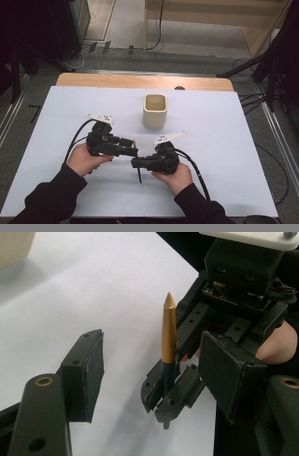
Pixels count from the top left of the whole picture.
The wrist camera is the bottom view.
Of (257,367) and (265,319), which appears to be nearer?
(257,367)

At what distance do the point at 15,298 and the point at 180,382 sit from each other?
6.66 inches

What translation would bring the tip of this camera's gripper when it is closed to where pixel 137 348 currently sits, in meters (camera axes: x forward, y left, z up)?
(0.139, 0.015, -0.003)

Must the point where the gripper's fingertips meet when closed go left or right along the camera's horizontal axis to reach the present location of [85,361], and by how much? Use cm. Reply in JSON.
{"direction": "left", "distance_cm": 2.4}

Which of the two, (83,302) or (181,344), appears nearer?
(181,344)

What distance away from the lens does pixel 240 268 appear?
0.131 meters

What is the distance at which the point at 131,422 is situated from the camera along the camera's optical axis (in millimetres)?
197

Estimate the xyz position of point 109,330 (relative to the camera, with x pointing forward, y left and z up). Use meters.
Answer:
(0.235, 0.048, 0.016)

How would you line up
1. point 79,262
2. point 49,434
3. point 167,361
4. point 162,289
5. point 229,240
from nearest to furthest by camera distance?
1. point 49,434
2. point 167,361
3. point 229,240
4. point 79,262
5. point 162,289

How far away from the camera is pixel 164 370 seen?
0.388ft

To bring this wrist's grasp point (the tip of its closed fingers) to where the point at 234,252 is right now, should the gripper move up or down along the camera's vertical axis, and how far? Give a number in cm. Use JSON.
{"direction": "up", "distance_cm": 6.0}

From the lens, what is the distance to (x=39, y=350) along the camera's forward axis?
0.567ft

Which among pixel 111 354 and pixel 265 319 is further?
pixel 111 354

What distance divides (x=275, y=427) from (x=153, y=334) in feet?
0.733

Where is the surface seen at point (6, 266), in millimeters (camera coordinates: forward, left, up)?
(184, 139, 75)

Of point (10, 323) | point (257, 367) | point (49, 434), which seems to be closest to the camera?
point (49, 434)

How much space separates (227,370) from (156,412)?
6.1 centimetres

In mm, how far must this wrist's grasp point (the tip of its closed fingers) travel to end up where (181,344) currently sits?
43

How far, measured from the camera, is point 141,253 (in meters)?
0.368

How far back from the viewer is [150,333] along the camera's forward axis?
280 mm

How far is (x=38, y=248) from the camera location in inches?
9.02

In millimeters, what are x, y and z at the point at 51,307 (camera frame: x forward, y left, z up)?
(202, 101, 38)

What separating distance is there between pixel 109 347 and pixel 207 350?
0.148m

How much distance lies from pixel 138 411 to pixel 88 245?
24.0cm

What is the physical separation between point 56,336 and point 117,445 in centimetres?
11.6

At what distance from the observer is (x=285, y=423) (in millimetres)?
57

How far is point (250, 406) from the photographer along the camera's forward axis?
7.7 cm
